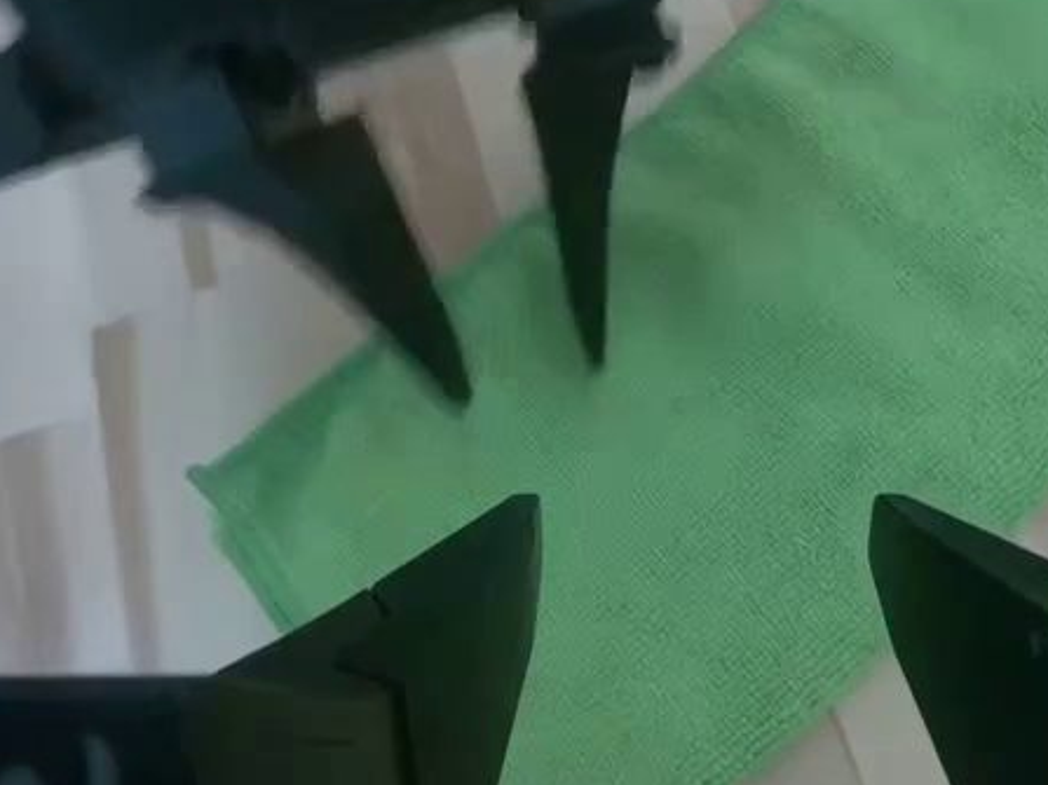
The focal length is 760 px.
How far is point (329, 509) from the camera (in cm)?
20.9
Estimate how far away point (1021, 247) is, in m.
0.199
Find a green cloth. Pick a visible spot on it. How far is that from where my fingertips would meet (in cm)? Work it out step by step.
Where the fingertips would meet: pixel (708, 517), depth ≈ 10.9 cm
Green cloth: pixel (967, 195), depth ≈ 20.6 cm
Ahead = object depth − fingertip depth = 20.6 − 10.9 = 9.7 cm
Right of the fingertips ≈ 8.0 cm
Down from the fingertips ≈ -7.1 cm
Total distance = √(ahead² + right² + down²) = √(9.7² + 8.0² + (-7.1)²) = 14.4 cm
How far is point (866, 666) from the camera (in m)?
0.178
